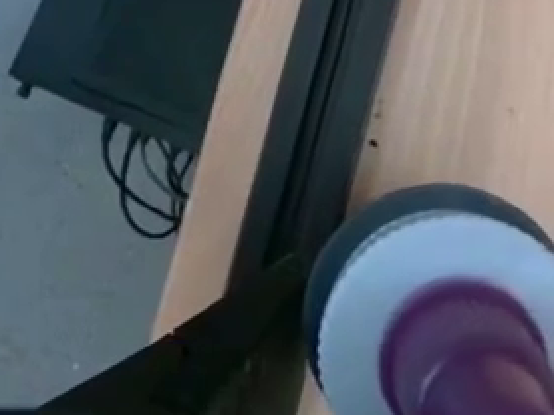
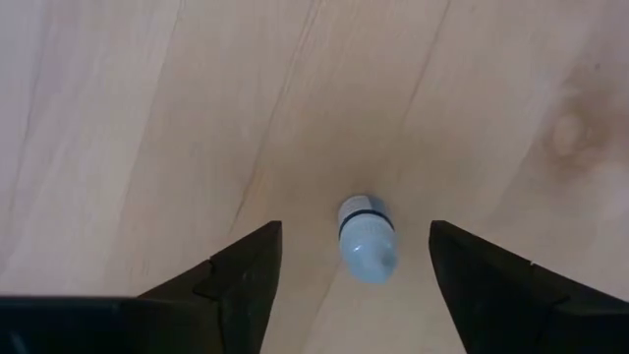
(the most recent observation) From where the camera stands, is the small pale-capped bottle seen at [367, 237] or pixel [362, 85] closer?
The small pale-capped bottle seen at [367, 237] is closer to the camera.
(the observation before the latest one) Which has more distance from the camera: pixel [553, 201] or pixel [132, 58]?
Pixel [132, 58], by depth.
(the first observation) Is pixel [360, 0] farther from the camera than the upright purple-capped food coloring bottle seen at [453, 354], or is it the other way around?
Pixel [360, 0], it's more distant.
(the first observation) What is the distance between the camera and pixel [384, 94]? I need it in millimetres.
154 mm, roughly.
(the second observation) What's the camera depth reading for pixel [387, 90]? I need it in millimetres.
Its depth is about 123 mm.
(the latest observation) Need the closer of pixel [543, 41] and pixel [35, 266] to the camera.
Pixel [543, 41] sits closer.
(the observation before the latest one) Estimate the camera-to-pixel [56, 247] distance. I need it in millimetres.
Maybe 1074 mm.
